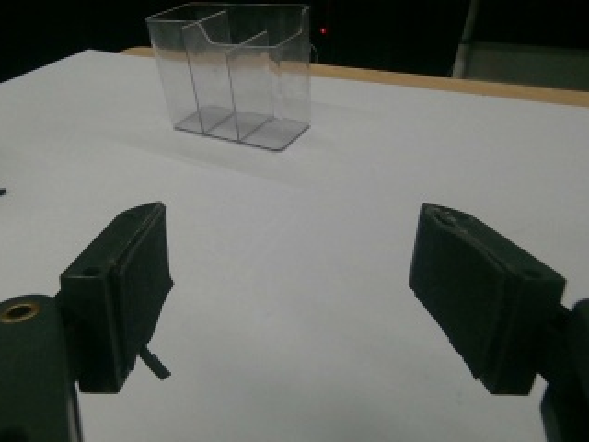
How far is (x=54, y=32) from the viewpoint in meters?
0.733

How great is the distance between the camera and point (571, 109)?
1.206 ft

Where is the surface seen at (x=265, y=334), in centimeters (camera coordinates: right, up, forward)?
(-1.5, -5.6, 19.8)

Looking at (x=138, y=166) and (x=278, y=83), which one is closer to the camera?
(x=278, y=83)

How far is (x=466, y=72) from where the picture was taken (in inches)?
61.44

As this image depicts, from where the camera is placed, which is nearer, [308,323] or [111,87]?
[308,323]

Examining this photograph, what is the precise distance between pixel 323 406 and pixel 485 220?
0.522 feet

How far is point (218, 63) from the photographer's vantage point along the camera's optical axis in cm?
31.2

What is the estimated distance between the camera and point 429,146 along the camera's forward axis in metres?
0.334

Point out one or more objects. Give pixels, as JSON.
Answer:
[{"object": "clear plastic divided holder", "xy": [236, 74]}]

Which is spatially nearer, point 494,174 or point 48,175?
point 494,174

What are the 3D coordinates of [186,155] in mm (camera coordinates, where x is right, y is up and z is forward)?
(-95, 57, 345)

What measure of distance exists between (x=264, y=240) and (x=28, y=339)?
19.6 cm

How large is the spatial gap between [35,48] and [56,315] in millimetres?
858

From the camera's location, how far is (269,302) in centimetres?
21.4

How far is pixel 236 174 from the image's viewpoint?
31.7 centimetres

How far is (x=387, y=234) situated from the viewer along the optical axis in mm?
252

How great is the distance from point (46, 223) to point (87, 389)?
9.85 inches
